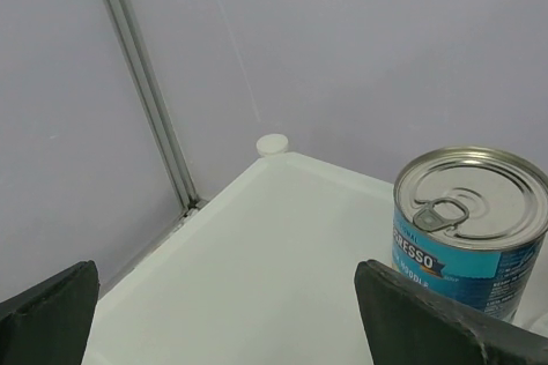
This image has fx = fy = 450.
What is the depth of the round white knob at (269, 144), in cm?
49.1
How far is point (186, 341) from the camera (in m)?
0.346
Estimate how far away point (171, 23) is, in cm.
67.9
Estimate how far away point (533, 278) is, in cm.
32.7
